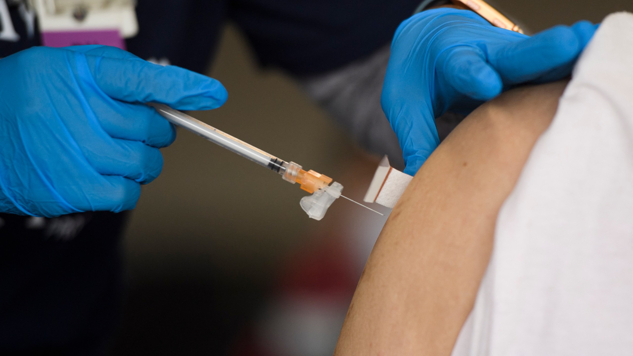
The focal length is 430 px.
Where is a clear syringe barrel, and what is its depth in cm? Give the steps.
Pixel: (225, 141)
Edge pixels: (148, 104), (296, 173)
Size in the image = √((296 - 148)² + (173 - 104)²) = 163 px
Physical size ≈ 8.9 cm
Distance from the camera = focal length · physical size / size in the image = 430 · 8.9 / 163 = 23.5 cm
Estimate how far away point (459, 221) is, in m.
0.164
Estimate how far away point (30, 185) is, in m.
0.232
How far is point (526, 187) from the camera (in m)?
0.153
